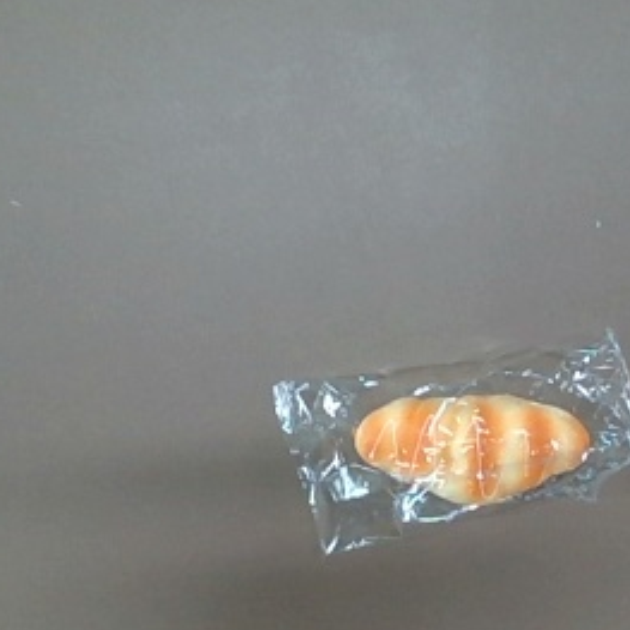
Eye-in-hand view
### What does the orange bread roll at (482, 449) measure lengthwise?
13.5 centimeters

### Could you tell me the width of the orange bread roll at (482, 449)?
6.5 centimeters

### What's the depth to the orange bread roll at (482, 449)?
53.5 centimeters

